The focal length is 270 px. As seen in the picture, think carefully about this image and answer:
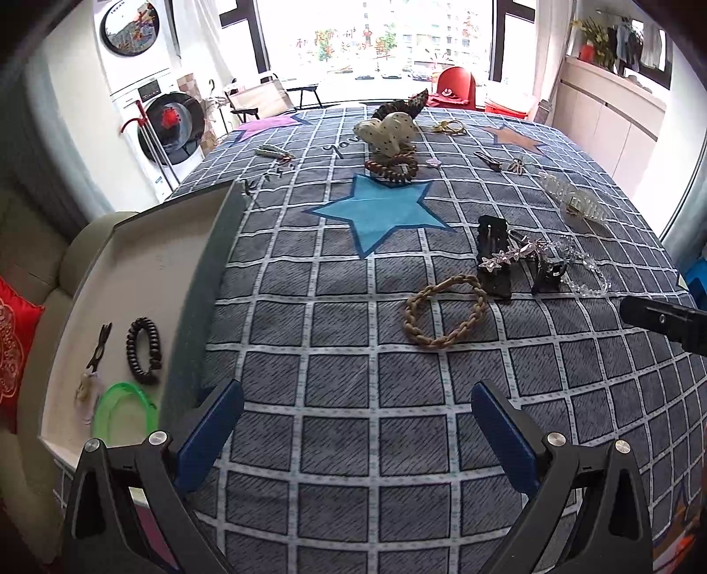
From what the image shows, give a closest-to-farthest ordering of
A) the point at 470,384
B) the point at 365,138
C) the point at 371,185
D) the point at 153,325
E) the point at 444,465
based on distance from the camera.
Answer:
the point at 444,465
the point at 470,384
the point at 153,325
the point at 371,185
the point at 365,138

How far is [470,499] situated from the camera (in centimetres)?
10.8

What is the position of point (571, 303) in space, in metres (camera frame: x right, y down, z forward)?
(0.171, 0.001, 0.169)

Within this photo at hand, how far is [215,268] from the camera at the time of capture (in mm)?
199

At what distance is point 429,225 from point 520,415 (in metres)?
0.183

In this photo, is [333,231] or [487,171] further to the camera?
[487,171]

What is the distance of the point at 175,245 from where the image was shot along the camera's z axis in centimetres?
24.2

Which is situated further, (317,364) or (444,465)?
(317,364)

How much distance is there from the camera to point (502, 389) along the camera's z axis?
0.462 ft

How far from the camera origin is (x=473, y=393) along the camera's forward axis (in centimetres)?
10.4

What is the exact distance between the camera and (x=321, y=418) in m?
0.143

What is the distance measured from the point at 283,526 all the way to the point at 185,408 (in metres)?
0.091

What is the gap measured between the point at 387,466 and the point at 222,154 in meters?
0.516

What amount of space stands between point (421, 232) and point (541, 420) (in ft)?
0.560

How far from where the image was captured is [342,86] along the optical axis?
163.3 cm

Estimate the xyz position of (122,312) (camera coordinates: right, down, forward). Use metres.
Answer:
(-0.235, 0.010, 0.198)

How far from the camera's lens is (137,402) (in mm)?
145
